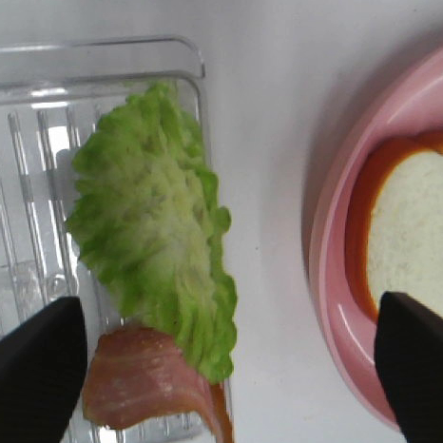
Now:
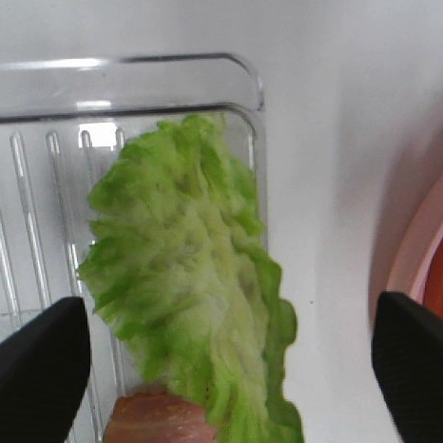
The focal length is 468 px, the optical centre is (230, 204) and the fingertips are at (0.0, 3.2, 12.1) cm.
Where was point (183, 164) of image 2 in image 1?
[148, 129]
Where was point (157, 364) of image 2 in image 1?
[132, 303]
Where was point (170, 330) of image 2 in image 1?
[142, 273]
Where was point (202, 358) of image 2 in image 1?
[169, 295]
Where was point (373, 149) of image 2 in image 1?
[295, 120]
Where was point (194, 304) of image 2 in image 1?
[161, 248]
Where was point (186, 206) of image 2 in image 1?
[151, 164]
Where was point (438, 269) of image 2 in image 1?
[351, 211]
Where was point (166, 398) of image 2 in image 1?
[141, 333]
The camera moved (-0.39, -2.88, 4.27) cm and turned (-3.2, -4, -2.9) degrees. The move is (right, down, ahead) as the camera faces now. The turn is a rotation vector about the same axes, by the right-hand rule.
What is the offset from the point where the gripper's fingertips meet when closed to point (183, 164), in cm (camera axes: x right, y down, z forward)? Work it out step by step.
In image 1: (148, 129)
Lens distortion: small
Without the rotation = (148, 129) rotated by (3.2, 4, 2.9) degrees = (185, 100)
Parallax in y = 100 - 164 = -64 px
Pixels from centre = 100 - 204 = -104 px
Depth = (focal length · move down - pixels from centre · move ahead) / parallax = (468 · (-2.88) - (-104) · 4.27) / (-64) = (-1347.84 - (-444.08)) / (-64) = -903.76 / (-64) = 14.1 cm
Right of the camera = (x - centre x) · depth / focal length = (183 - 230) · 14.1 / 468 = -1.4 cm
Down from the camera = (y - centre y) · depth / focal length = (164 - 204) · 14.1 / 468 = -1.2 cm
Offset = (right, down, depth) - fingertips = (-1.4, -1.2, 14.1) - (0.0, 3.2, 12.1) = (-1.4, -4.4, 2.0) cm
If I closed now, would that point be between the fingertips? no
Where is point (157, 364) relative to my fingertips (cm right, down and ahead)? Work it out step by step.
In image 1: (132, 303)
Lens distortion: small
Without the rotation = (132, 303) rotated by (3.2, 4, 2.9) degrees = (162, 271)
Parallax in y = 271 - 364 = -93 px
Pixels from centre = 271 - 204 = 67 px
Depth = (focal length · move down - pixels from centre · move ahead) / parallax = (468 · (-2.88) - 67 · 4.27) / (-93) = (-1347.84 - 286.09) / (-93) = -1633.93 / (-93) = 17.6 cm
Right of the camera = (x - centre x) · depth / focal length = (157 - 230) · 17.6 / 468 = -2.7 cm
Down from the camera = (y - centre y) · depth / focal length = (364 - 204) · 17.6 / 468 = 6.0 cm
Offset = (right, down, depth) - fingertips = (-2.7, 6.0, 17.6) - (0.0, 3.2, 12.1) = (-2.7, 2.8, 5.5) cm
If I closed now, would that point be between the fingertips? no
